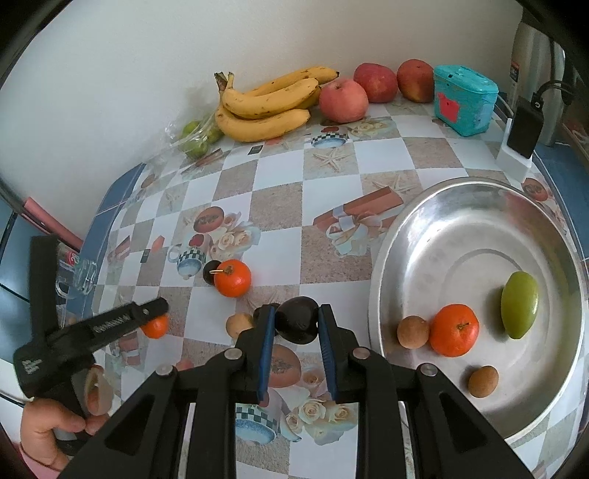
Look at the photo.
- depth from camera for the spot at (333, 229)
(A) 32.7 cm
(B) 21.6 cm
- (B)
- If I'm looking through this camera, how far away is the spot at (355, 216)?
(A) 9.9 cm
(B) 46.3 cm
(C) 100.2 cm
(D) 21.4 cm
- (D)
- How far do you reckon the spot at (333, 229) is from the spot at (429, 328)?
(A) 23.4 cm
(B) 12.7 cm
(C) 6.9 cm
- (B)
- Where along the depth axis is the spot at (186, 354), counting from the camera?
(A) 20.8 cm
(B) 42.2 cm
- (A)
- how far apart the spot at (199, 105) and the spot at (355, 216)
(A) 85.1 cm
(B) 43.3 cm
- (B)
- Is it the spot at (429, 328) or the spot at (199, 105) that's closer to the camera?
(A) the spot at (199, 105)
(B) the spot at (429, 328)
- (B)
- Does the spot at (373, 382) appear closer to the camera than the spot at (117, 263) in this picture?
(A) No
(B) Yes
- (B)
